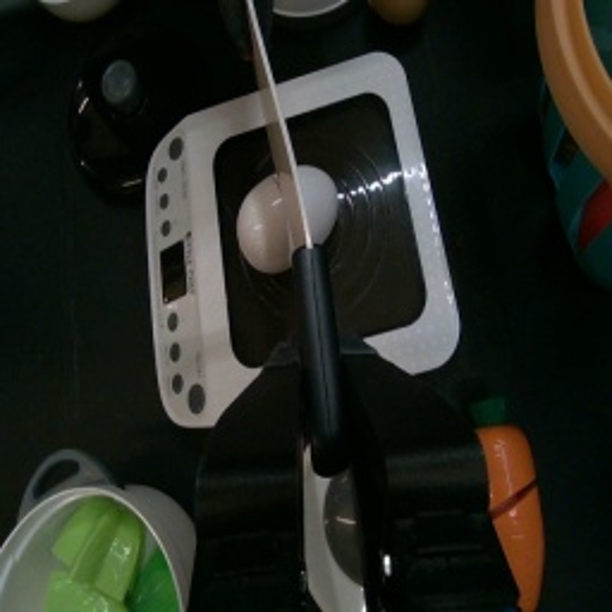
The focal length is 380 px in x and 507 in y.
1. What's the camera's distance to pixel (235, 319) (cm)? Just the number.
23.2
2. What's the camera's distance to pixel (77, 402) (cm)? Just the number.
26.7
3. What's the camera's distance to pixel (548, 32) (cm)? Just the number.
13.4
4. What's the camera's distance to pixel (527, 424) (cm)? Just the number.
22.0
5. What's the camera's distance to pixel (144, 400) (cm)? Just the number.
26.0
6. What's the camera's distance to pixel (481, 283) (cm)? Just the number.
24.0
